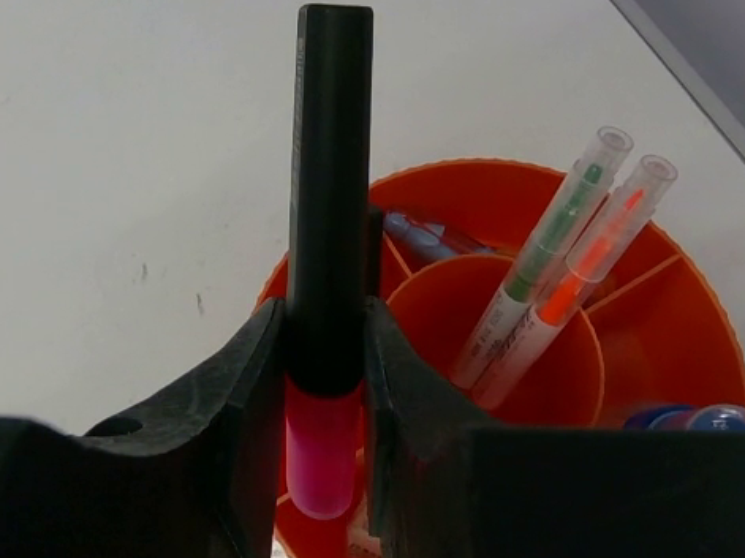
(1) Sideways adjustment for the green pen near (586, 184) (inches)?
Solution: 2.3 in to the right.
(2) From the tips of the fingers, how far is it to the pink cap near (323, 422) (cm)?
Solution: Around 2.7 cm.
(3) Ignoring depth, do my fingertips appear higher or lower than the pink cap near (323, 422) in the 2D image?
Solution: Higher.
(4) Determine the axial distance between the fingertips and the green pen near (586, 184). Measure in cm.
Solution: Around 1.8 cm.
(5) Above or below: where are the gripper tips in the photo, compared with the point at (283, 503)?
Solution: Above.
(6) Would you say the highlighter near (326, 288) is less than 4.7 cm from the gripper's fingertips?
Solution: Yes.
